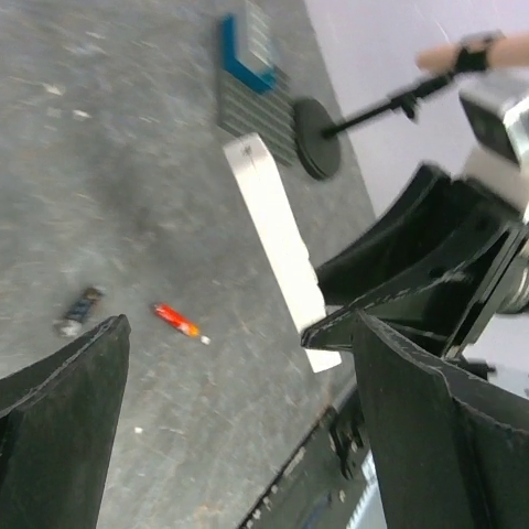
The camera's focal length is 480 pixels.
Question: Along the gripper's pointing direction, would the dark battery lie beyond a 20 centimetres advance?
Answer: No.

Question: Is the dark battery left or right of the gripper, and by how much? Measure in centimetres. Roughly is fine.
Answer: Left: 11 centimetres.

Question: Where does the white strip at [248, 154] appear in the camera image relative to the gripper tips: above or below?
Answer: Above.

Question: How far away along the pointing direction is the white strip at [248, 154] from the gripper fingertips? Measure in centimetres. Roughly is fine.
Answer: 10 centimetres.

